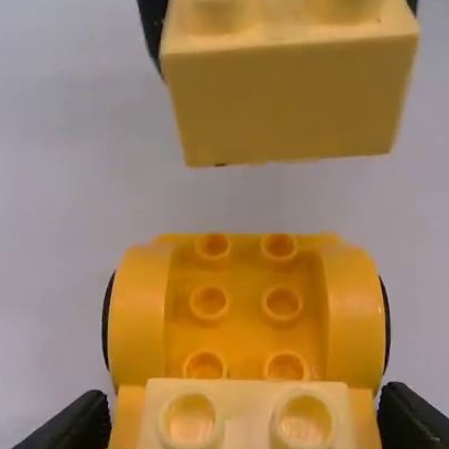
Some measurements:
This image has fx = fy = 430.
Operator: What planar move lines the claw up with the block at x=281, y=74, no forward motion?
Robot: right by 5 millimeters, then up by 69 millimeters
Operator: From this vantage point, how far off is the block at x=281, y=74?
Robot: approximately 55 millimeters
